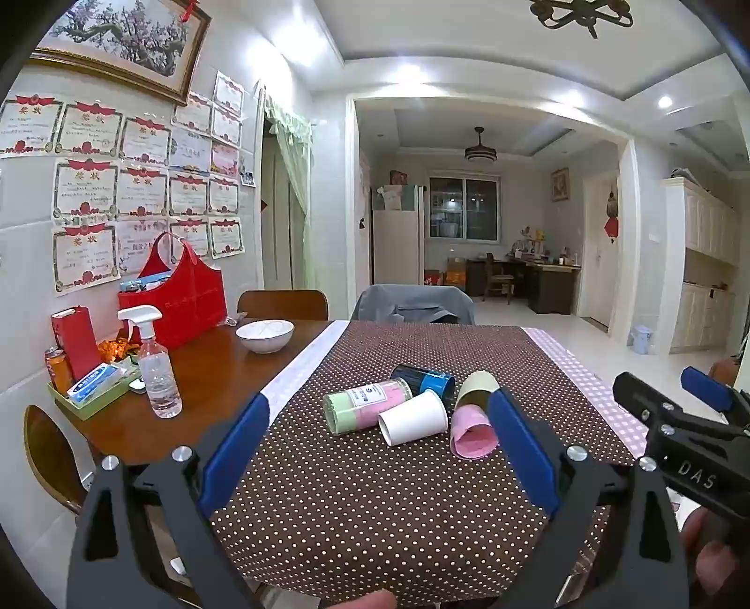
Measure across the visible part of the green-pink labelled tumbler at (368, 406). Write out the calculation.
Actual size ≈ 6.4 cm
Opposite edges: (363, 385), (373, 425)
Size in pixels = √((373 − 363)² + (425 − 385)²) = 41 px
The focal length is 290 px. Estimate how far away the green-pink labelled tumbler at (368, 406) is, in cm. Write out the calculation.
Depth = focal length × actual size ÷ size in pixels = 290 × 6.4 ÷ 41 = 45.3 cm
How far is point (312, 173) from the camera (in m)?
2.39
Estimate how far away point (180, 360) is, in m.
0.67
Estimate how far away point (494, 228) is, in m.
4.82
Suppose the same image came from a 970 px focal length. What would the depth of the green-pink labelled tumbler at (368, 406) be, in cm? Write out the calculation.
Depth = focal length × actual size ÷ size in pixels = 970 × 6.4 ÷ 41 = 151.4 cm
